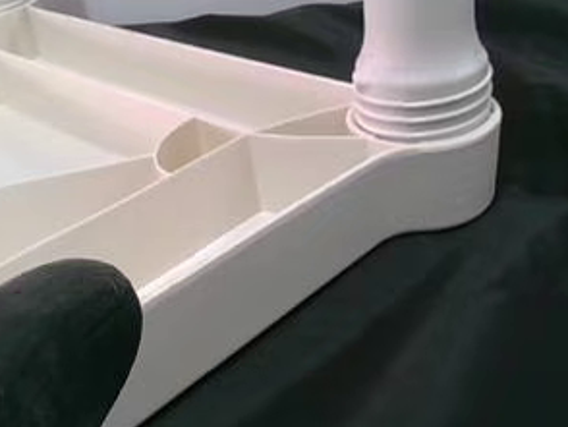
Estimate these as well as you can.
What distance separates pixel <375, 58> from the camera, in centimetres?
27.4

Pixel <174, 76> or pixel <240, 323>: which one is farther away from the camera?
pixel <174, 76>

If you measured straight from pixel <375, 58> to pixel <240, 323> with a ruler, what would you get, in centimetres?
10.6

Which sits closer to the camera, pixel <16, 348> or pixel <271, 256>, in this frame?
pixel <16, 348>

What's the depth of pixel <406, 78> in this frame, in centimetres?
26.4

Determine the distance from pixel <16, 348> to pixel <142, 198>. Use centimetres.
19.3

